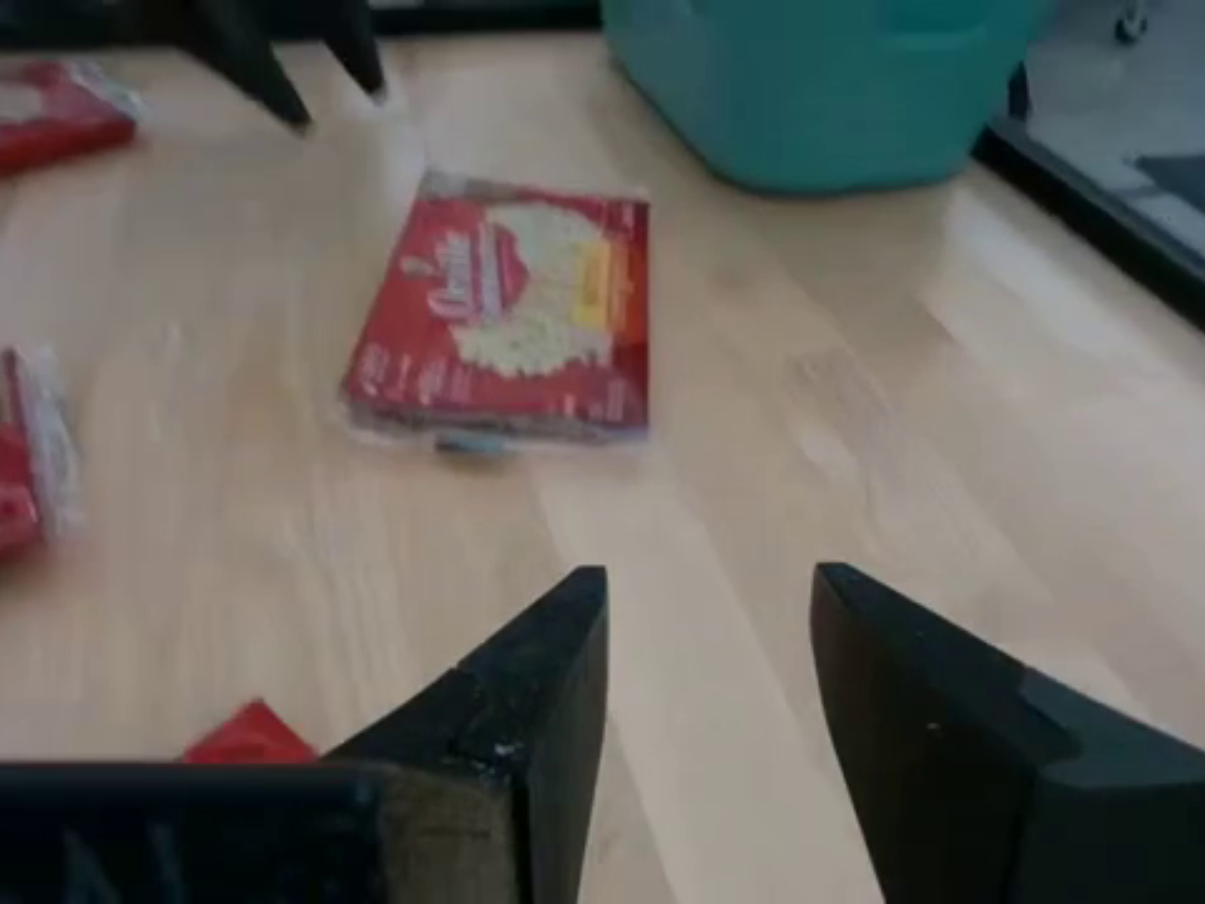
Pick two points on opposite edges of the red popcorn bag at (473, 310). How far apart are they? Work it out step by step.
Physical size ~ 10.2 cm
Opposite edges: (376, 298), (645, 333)
Apparent size = sqrt((645 - 376)**2 + (333 - 298)**2) = 271 px
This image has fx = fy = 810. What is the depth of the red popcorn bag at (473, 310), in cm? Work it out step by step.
Depth = focal length * physical size / apparent size = 810 * 10.2 / 271 = 30.5 cm
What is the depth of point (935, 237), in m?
0.395
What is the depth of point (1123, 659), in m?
0.230
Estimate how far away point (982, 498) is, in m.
0.273
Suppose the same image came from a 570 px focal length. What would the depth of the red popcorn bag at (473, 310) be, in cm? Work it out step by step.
Depth = focal length * physical size / apparent size = 570 * 10.2 / 271 = 21.5 cm
